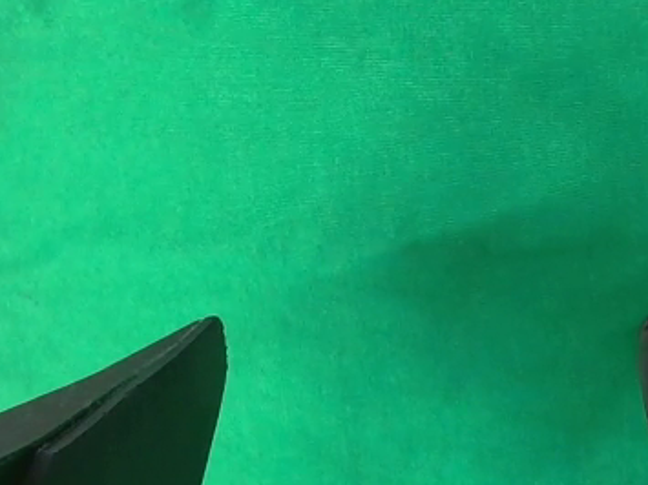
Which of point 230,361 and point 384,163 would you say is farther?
point 230,361

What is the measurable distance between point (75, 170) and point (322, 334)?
0.085 metres

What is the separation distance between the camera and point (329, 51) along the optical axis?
0.535 feet

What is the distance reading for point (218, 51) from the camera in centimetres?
17.8

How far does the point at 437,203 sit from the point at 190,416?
0.224 ft

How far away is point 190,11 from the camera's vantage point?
17.8 centimetres

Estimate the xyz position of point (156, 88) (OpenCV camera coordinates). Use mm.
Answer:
(-42, -39, 190)

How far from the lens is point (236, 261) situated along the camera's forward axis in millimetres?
193

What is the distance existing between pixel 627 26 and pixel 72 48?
14.1cm

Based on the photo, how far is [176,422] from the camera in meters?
0.126

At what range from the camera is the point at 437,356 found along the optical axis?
0.170 metres

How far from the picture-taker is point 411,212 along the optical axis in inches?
6.42

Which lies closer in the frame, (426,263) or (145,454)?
(145,454)

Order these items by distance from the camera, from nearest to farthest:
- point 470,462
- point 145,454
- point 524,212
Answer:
point 145,454, point 524,212, point 470,462

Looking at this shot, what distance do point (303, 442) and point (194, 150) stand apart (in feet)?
0.271

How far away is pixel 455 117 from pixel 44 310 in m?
0.150

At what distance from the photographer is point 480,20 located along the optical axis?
14.4 centimetres

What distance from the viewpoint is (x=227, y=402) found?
20.7cm

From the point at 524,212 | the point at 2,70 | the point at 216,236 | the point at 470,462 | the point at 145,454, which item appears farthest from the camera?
the point at 2,70

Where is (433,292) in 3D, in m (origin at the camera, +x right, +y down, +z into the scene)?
(0.026, 0.012, 0.166)

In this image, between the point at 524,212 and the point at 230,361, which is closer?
the point at 524,212

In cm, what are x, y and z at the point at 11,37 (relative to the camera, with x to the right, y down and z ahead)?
(-8.3, -5.6, 21.0)

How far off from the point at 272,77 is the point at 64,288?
101 millimetres
